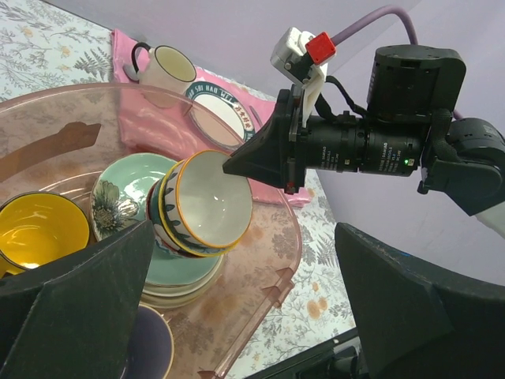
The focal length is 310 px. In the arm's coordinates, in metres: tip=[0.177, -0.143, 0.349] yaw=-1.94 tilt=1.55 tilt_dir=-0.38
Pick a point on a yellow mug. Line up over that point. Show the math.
Yellow mug: pixel (44, 228)
Going straight down, the gripper lands at: (51, 345)
Offset right in the picture ≈ -0.059 m
Offset up in the picture ≈ 0.113 m
Picture right, in the arm's axes = (cos(yaw), sin(yaw)) = (cos(-1.94), sin(-1.94)) = (-0.361, -0.933)
Picture up, in the arm's axes = (-sin(yaw), cos(yaw)) = (0.933, -0.361)
Move = offset right * picture right + offset up * picture up = -0.059 * (-0.361, -0.933) + 0.113 * (0.933, -0.361) = (0.127, 0.014) m
Target = tip + move = (0.177, -0.143) + (0.127, 0.014) = (0.304, -0.129) m
Length of the move = sqrt(0.127^2 + 0.014^2) = 0.128 m
Lined up already (within 0.02 m)? 0.128 >= 0.02, so no
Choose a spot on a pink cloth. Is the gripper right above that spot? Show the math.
Pink cloth: pixel (146, 132)
Going straight down, the gripper lands at: (51, 345)
Offset right in the picture ≈ 0.005 m
Offset up in the picture ≈ 0.288 m
Picture right, in the arm's axes = (cos(yaw), sin(yaw)) = (cos(-1.94), sin(-1.94)) = (-0.361, -0.933)
Picture up, in the arm's axes = (-sin(yaw), cos(yaw)) = (0.933, -0.361)
Move = offset right * picture right + offset up * picture up = 0.005 * (-0.361, -0.933) + 0.288 * (0.933, -0.361) = (0.267, -0.109) m
Target = tip + move = (0.177, -0.143) + (0.267, -0.109) = (0.444, -0.252) m
Length of the move = sqrt(0.267^2 + (-0.109)^2) = 0.288 m
Lined up (within 0.02 m)? 0.288 >= 0.02, so no
